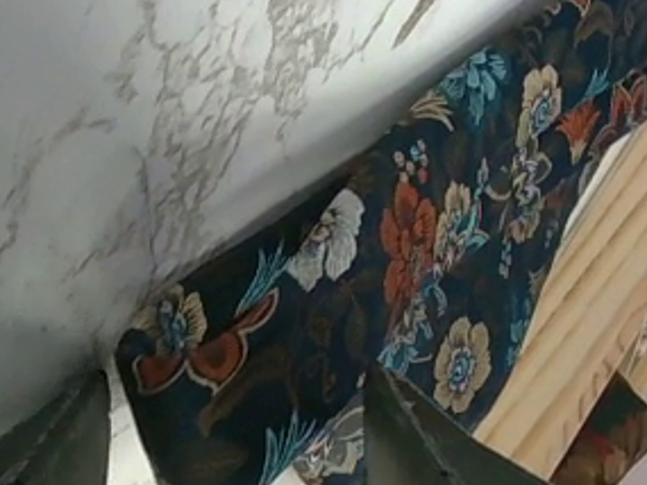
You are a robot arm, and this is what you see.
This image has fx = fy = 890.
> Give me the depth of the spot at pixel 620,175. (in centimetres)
43.5
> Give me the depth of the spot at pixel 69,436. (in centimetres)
11.3
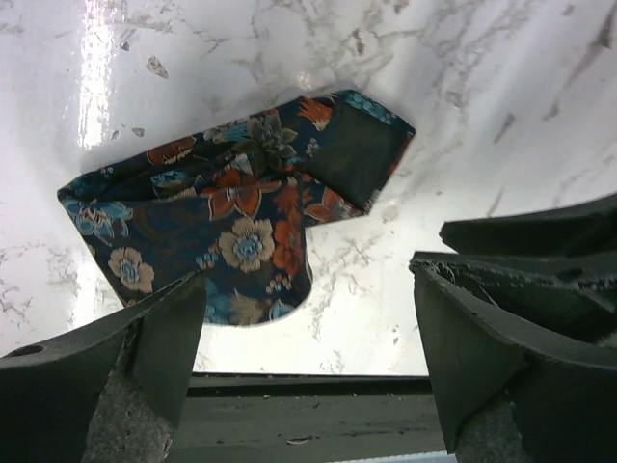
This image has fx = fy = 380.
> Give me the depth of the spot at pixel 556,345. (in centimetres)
7.6
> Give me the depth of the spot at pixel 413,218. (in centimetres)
27.0
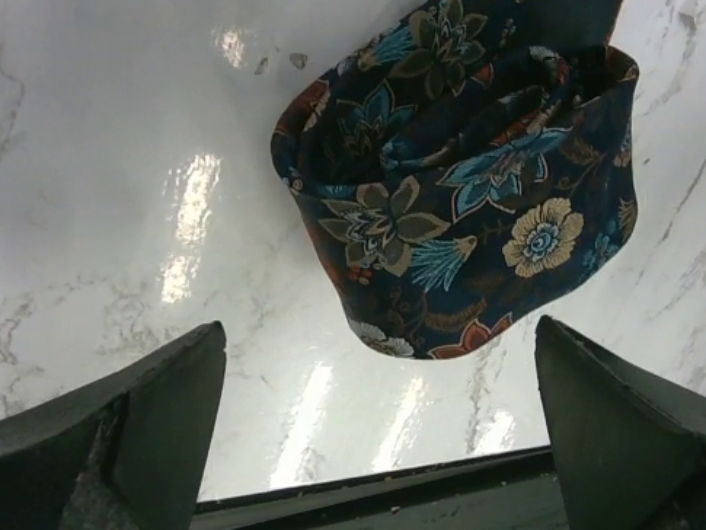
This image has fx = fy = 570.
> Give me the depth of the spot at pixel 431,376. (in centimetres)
27.6
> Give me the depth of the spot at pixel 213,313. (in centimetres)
20.1
